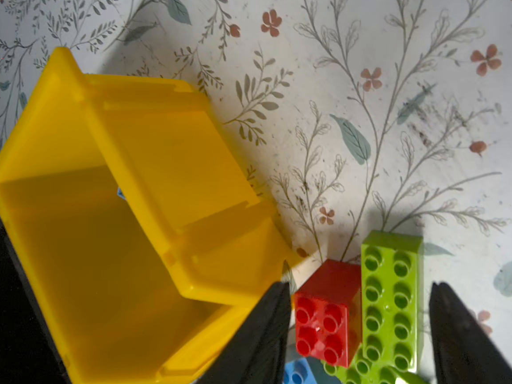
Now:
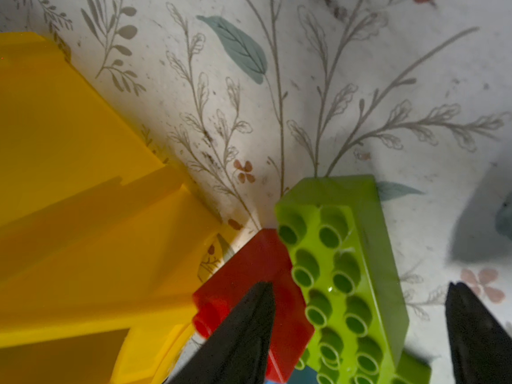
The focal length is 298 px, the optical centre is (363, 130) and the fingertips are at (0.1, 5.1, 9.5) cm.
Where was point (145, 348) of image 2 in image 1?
[211, 337]
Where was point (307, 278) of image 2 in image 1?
[375, 295]
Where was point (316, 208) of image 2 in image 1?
[393, 250]
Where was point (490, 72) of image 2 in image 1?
[504, 196]
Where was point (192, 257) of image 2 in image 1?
[276, 269]
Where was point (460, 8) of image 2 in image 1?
[494, 161]
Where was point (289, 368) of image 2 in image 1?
[350, 358]
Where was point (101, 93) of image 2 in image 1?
[223, 134]
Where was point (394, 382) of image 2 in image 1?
out of view
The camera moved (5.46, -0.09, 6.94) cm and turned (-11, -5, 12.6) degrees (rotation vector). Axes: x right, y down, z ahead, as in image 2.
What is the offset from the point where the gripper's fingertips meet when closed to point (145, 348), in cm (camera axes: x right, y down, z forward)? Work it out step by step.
In image 1: (211, 337)
Lens distortion: small
Corrected for the turn = (211, 337) rotated by (11, 5, -12.6) degrees = (292, 278)
Shift in x = 292 - 145 = 147 px
Pixels from centre = 292 - 363 = -71 px
Depth = (focal length * move right - pixels from centre * move ahead) / shift = (298 * 5.46 - (-71) * 6.94) / 147 = (1627.08 - (-492.74)) / 147 = 2119.82 / 147 = 14.4 cm
Right of the camera ≈ -10.6 cm
Down from the camera ≈ 9.9 cm
From the fingertips = (right, down, depth) - fingertips = (-10.6, 9.9, 14.4) - (0.1, 5.1, 9.5) = (-10.7, 4.8, 4.9) cm
If I closed now, would that point be between the fingertips? no
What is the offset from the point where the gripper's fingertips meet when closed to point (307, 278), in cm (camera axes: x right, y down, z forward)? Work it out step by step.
In image 1: (375, 295)
Lens distortion: small
Corrected for the turn = (375, 295) rotated by (11, 5, -12.6) degrees = (426, 220)
Shift in x = 426 - 307 = 119 px
Pixels from centre = 426 - 363 = 63 px
Depth = (focal length * move right - pixels from centre * move ahead) / shift = (298 * 5.46 - 63 * 6.94) / 119 = (1627.08 - 437.22) / 119 = 1189.86 / 119 = 10.0 cm
Right of the camera ≈ -1.9 cm
Down from the camera ≈ 4.6 cm
From the fingertips = (right, down, depth) - fingertips = (-1.9, 4.6, 10.0) - (0.1, 5.1, 9.5) = (-2.0, -0.5, 0.5) cm
If I closed now, would that point be between the fingertips? maybe
